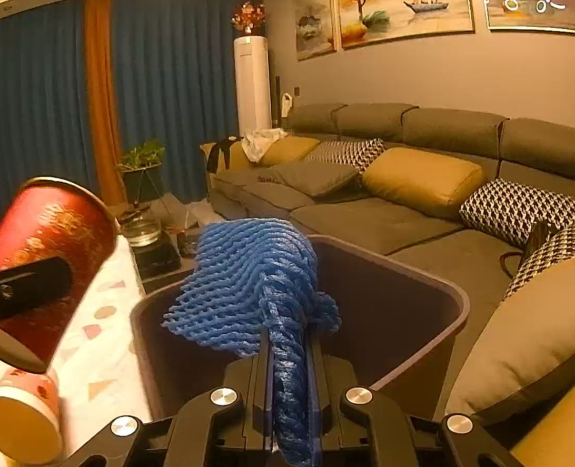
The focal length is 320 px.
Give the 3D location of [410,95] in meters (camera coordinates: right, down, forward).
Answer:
(0.796, -0.911, 1.881)

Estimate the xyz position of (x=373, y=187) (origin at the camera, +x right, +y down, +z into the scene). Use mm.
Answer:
(456, -247, 1685)

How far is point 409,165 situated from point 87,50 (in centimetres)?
301.8

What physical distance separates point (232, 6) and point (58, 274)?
12.467 ft

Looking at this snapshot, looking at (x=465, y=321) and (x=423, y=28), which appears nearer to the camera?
(x=465, y=321)

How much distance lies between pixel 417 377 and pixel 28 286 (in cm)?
21.3

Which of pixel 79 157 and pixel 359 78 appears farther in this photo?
pixel 79 157

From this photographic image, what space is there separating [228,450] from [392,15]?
7.938 ft

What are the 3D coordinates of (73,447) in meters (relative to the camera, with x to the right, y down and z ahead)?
(-0.164, 0.159, 0.167)

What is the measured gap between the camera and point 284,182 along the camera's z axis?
1934mm

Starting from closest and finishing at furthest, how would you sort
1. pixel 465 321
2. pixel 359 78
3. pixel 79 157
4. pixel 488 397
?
pixel 465 321
pixel 488 397
pixel 359 78
pixel 79 157

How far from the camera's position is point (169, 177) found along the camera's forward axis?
10.306ft

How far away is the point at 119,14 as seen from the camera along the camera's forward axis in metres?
2.38

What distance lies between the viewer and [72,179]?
8.592ft

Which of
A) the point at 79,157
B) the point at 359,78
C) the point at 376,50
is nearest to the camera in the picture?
the point at 376,50

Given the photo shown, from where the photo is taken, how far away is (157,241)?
97.0 cm

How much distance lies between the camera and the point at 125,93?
2.67 m

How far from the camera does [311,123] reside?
2552mm

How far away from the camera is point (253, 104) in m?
3.06

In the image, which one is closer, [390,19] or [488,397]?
[488,397]

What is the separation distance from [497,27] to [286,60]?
7.213 feet

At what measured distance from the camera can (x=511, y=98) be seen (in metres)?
1.30

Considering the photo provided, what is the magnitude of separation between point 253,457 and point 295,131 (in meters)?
2.89
